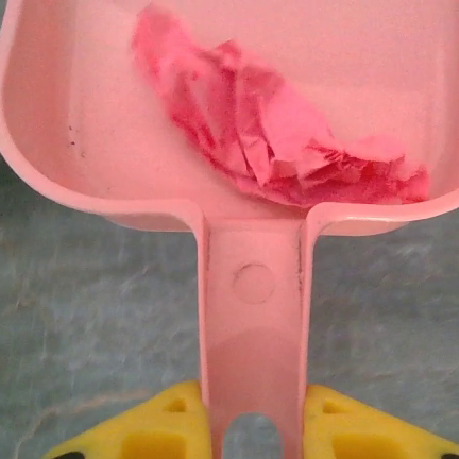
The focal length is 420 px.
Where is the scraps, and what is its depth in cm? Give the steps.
Position in the image: (268, 138)
Edges: (234, 182), (293, 89)
Apparent span = √((293 − 234)² + (182 − 89)²) = 110 px
Real span ≈ 3.5 cm
Distance = focal length × real span / apparent span = 420 × 3.5 / 110 = 13.4 cm
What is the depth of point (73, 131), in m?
0.129
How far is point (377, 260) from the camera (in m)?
0.319
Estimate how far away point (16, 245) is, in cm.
35.5
